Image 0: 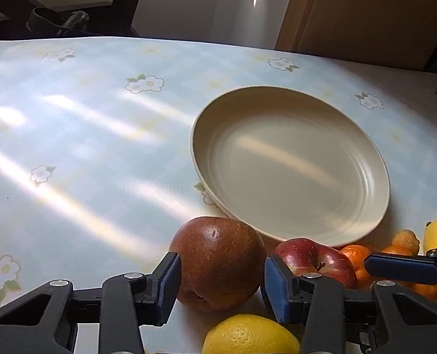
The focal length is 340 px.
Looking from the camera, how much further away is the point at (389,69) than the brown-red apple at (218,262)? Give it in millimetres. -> 342 millimeters
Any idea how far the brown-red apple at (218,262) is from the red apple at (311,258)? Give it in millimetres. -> 62 millimeters
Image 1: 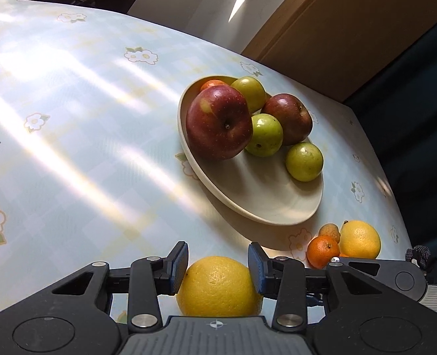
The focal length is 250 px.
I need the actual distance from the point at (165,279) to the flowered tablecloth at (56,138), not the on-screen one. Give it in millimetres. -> 158 millimeters
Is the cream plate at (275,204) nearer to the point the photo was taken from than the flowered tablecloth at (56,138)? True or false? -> false
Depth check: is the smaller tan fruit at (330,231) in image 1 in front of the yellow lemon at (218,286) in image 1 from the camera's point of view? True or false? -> false
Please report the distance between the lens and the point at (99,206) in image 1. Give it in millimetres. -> 168 millimeters
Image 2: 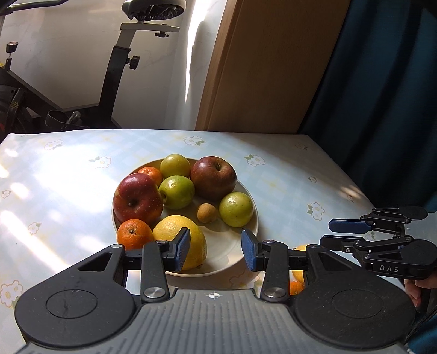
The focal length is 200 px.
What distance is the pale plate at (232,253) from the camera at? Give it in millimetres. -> 242 millimeters
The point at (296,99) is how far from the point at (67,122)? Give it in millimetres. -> 678 millimeters
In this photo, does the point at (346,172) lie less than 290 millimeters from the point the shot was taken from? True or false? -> false
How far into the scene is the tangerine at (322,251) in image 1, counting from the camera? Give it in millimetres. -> 233 millimeters
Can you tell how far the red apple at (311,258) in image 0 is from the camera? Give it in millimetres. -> 204 millimeters
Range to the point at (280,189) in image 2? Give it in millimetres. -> 368 millimeters
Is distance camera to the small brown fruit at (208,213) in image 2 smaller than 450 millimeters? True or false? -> true
